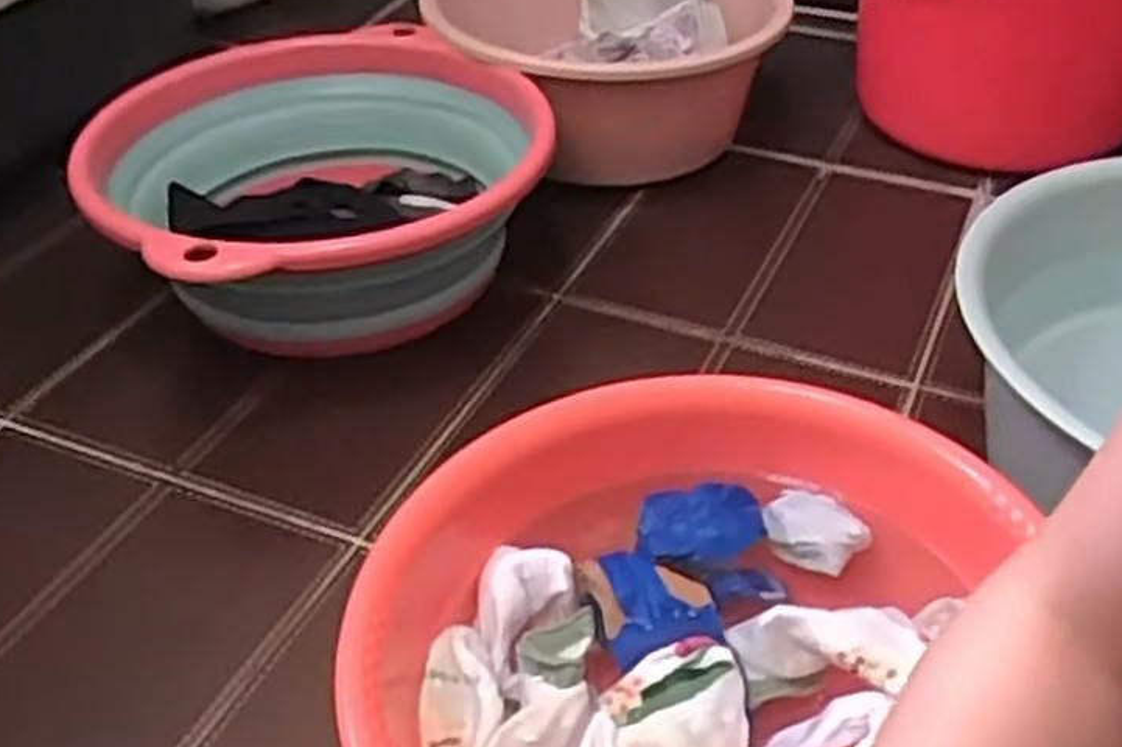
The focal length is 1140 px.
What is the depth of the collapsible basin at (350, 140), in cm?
91.6
